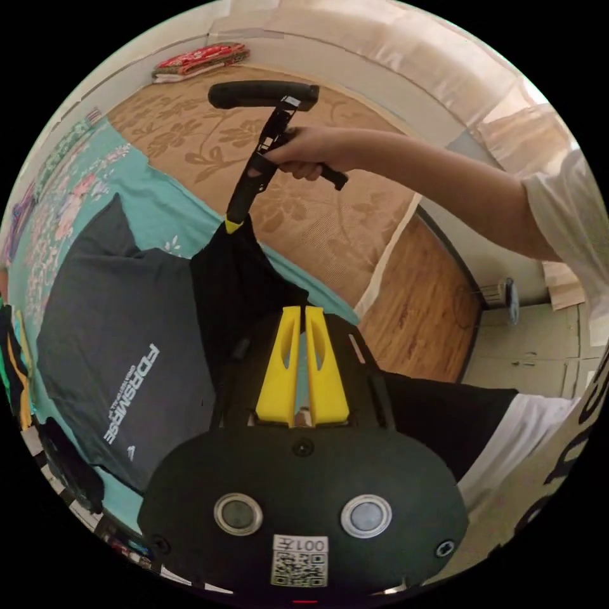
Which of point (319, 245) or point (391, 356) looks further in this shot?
point (391, 356)

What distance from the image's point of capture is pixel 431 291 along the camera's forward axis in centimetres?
147.6

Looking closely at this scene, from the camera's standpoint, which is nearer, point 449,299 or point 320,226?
point 320,226

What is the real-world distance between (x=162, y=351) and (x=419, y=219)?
2293mm

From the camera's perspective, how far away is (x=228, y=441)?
4.6cm

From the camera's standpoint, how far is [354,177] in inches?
20.24

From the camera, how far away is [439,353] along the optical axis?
1.409 meters

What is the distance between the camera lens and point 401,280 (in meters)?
1.388

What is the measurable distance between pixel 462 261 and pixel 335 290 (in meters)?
2.203

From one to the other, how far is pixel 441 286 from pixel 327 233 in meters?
1.731

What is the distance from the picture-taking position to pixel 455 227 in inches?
54.19

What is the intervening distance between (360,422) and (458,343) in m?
2.213

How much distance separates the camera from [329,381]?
0.074 meters

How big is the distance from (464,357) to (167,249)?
253.9cm

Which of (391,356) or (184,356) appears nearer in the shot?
(184,356)

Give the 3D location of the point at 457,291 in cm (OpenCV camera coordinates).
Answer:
(170.0, -21.7, 160.4)

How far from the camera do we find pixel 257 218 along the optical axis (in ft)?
1.349

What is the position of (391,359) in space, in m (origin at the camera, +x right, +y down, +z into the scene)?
(0.644, 0.376, 1.263)

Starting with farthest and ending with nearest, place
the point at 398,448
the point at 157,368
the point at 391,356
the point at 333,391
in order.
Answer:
the point at 391,356, the point at 157,368, the point at 333,391, the point at 398,448

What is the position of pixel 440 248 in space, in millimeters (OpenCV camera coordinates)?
(1501, -695, 1617)

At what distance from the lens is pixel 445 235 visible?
60.18 inches

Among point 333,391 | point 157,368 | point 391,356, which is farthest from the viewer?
point 391,356

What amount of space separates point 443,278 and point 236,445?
84.45 inches
